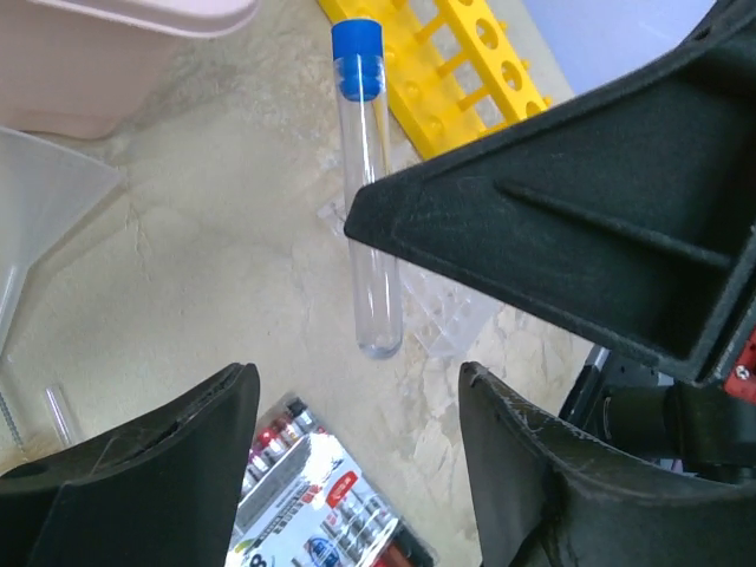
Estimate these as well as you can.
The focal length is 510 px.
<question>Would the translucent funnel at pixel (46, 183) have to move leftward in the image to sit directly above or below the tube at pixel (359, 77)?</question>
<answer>no</answer>
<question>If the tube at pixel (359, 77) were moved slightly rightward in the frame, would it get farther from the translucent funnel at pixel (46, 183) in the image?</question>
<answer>yes</answer>
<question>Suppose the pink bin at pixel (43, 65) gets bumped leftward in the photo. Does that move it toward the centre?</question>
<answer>no</answer>
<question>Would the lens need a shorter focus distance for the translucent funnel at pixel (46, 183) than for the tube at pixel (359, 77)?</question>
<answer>no</answer>
